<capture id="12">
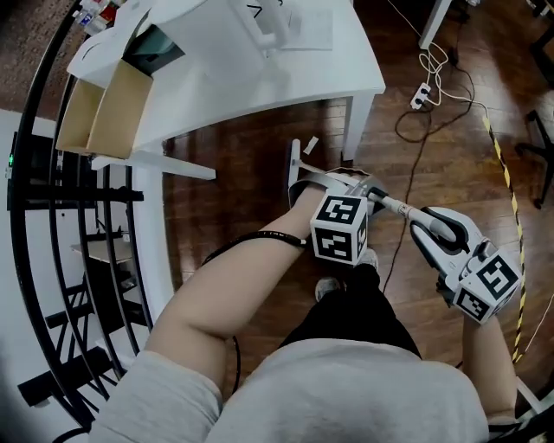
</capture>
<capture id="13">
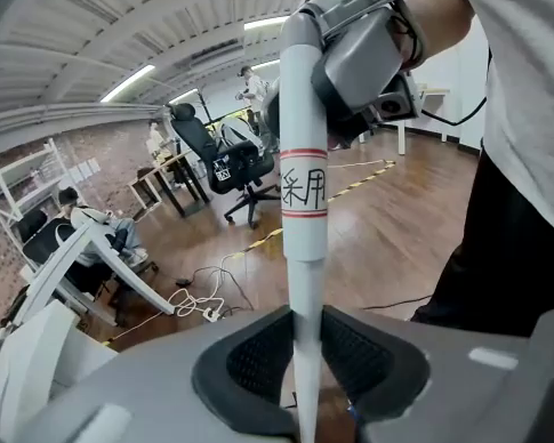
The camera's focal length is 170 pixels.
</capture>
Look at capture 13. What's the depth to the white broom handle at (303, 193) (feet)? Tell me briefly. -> The camera is separated from the white broom handle at (303, 193) by 0.3ft.
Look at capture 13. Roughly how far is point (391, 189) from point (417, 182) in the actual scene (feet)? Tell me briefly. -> Going straight from point (391, 189) to point (417, 182) covers 0.9ft.
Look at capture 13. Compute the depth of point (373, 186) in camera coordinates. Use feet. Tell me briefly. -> The depth of point (373, 186) is 4.7ft.
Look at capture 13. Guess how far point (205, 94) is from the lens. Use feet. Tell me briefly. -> In camera coordinates, point (205, 94) has a depth of 16.5ft.
